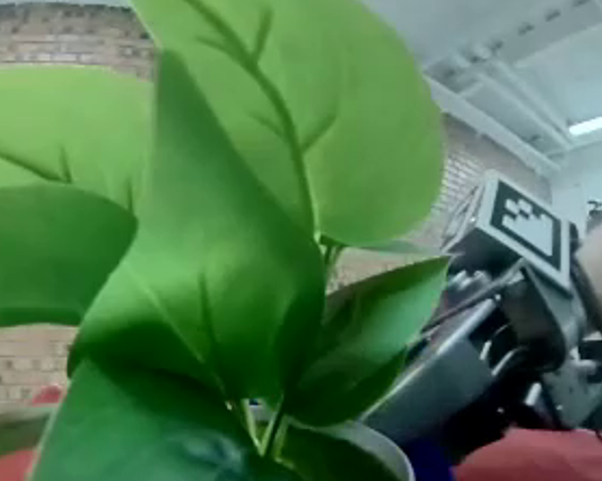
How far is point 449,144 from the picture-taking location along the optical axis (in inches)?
114.30

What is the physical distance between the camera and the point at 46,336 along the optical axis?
3.809 ft

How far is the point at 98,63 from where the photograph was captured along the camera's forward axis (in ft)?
5.195

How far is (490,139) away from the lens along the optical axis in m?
3.345

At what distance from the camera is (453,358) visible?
0.543 ft

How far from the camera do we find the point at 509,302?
18.3cm

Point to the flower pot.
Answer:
[384, 477]
